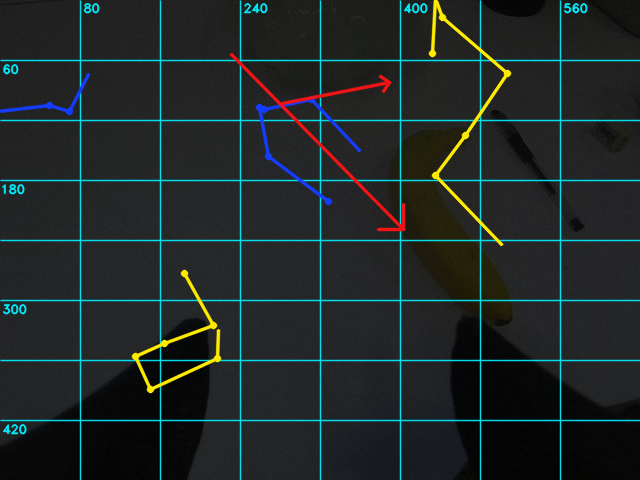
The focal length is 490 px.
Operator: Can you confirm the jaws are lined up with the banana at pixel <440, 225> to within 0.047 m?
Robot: nope
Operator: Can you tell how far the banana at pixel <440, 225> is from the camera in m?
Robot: 0.372 m
